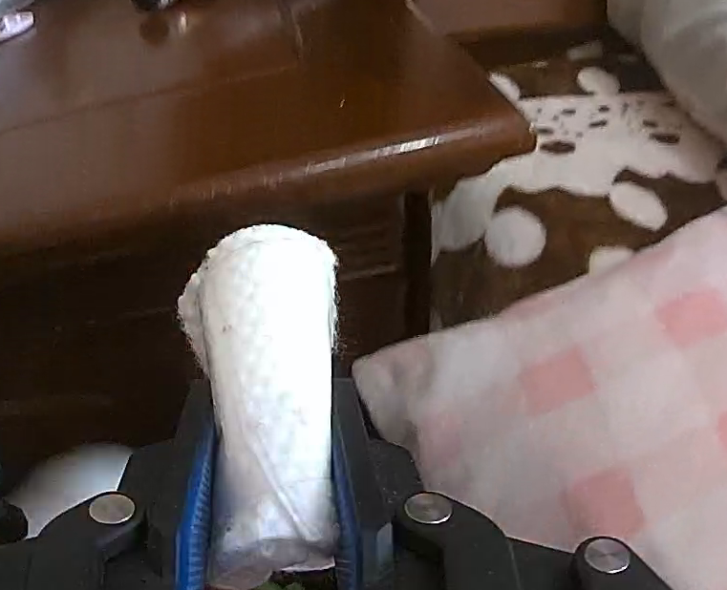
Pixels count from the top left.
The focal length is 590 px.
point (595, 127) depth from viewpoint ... 28.6 cm
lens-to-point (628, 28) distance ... 30.1 cm
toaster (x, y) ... Not found
